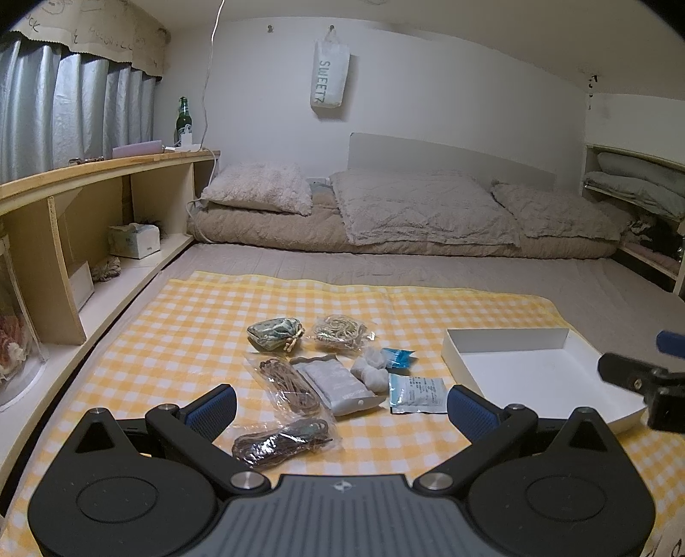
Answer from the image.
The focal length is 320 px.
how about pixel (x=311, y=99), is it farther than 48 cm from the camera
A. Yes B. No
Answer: A
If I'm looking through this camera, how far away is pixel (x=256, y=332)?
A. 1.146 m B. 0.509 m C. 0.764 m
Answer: B
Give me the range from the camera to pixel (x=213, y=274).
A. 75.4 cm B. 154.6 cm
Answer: A
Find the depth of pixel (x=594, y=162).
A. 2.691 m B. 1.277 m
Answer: B
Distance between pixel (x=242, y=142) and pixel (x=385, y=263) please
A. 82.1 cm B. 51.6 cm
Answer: A
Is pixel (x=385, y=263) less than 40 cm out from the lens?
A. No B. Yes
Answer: A
